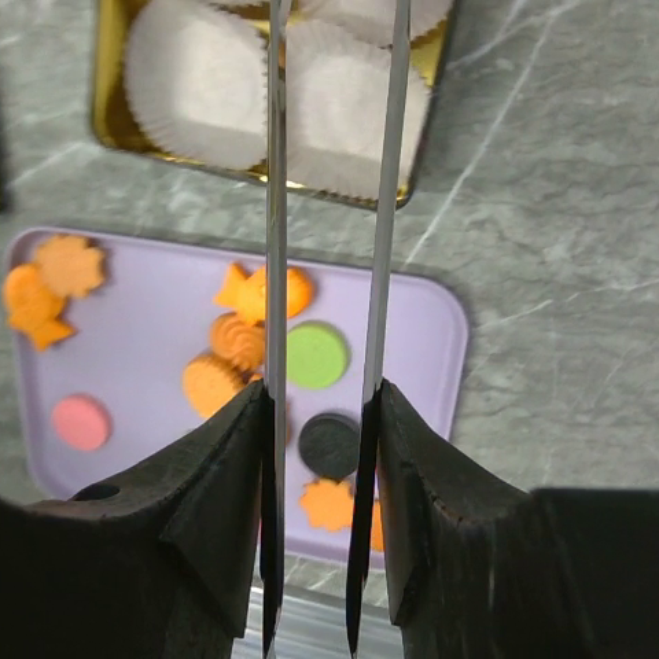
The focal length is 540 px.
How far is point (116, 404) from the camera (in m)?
0.392
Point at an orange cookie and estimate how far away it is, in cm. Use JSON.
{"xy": [210, 380], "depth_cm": 35.1}
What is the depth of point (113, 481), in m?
0.082
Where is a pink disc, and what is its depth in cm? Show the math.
Pixel: (81, 422)
Edge pixels: (61, 401), (103, 443)
Span in the image = √((103 − 61)² + (443 − 401)²) = 59 px
Actual span ≈ 4.3 cm
Depth = focal length × actual span ÷ span in the image = 540 × 4.3 ÷ 59 = 39.4 cm
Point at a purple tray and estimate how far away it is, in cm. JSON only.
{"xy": [143, 323], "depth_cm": 36.6}
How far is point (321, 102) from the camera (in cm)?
28.8
